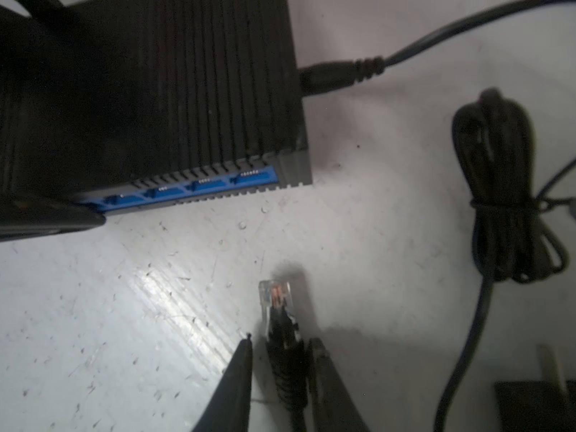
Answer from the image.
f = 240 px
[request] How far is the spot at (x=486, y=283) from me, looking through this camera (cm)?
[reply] I'd estimate 9.5 cm.
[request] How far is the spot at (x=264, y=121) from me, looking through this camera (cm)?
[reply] I'd estimate 6.5 cm.
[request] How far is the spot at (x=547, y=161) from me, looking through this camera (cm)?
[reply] I'd estimate 10.0 cm.
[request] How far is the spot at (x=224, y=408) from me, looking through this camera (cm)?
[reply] I'd estimate 6.3 cm.
